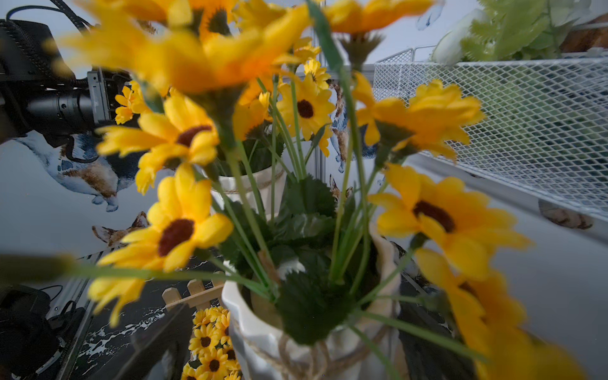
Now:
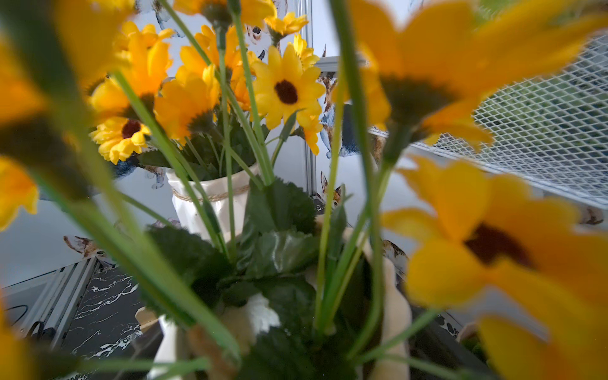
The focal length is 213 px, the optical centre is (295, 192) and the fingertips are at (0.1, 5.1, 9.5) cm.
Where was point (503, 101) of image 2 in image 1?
[492, 115]
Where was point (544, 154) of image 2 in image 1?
[527, 162]
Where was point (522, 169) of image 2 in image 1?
[510, 175]
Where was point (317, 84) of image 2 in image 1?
[329, 102]
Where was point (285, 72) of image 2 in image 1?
[304, 94]
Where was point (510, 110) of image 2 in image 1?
[498, 123]
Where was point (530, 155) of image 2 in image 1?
[515, 162]
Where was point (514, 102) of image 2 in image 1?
[501, 116]
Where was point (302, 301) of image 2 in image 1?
[321, 264]
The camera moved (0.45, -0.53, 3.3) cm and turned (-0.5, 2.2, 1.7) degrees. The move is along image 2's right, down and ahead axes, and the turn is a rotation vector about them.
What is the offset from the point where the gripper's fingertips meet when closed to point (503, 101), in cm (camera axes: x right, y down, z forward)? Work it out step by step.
Match in image 1: (492, 115)
Lens distortion: small
Corrected for the turn = (492, 115) rotated by (0.5, -2.2, -1.7) degrees = (476, 110)
Disparity in x = 476 - 503 = -27 px
Pixels from centre = 476 - 295 = 181 px
Depth = (focal length * move right - pixels from centre * move ahead) / disparity = (213 * 0.45 - 181 * 3.3) / (-27) = (95.85 - 597.3) / (-27) = -501.45 / (-27) = 18.6 cm
Right of the camera: about 18.3 cm
Down from the camera: about -7.5 cm
Offset = (right, down, depth) - fingertips = (18.3, -7.5, 18.6) - (0.1, 5.1, 9.5) = (18.2, -12.6, 9.1) cm
Would closing now pinch that exact spot? no
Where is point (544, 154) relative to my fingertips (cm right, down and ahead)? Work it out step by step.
Match in image 1: (527, 162)
Lens distortion: small
Corrected for the turn = (527, 162) rotated by (0.5, -2.2, -1.7) degrees = (509, 155)
Disparity in x = 509 - 544 = -35 px
Pixels from centre = 509 - 295 = 214 px
Depth = (focal length * move right - pixels from centre * move ahead) / disparity = (213 * 0.45 - 214 * 3.3) / (-35) = (95.85 - 706.2) / (-35) = -610.35 / (-35) = 17.4 cm
Right of the camera: about 20.5 cm
Down from the camera: about -2.9 cm
Offset = (right, down, depth) - fingertips = (20.5, -2.9, 17.4) - (0.1, 5.1, 9.5) = (20.4, -8.0, 7.9) cm
Would closing now pinch that exact spot? no
